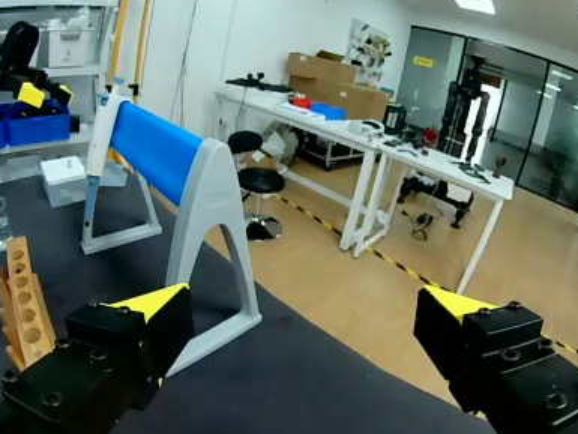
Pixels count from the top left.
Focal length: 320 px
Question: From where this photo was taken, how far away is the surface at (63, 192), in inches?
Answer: 22.6 in.

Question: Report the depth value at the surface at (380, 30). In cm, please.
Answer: 421.0 cm.

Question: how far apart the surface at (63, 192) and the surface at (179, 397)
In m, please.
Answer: 0.522 m.

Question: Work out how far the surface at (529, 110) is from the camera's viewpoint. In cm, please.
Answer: 390.9 cm.

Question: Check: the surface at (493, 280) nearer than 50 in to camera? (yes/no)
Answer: No.

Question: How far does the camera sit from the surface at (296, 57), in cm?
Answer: 307.1 cm.

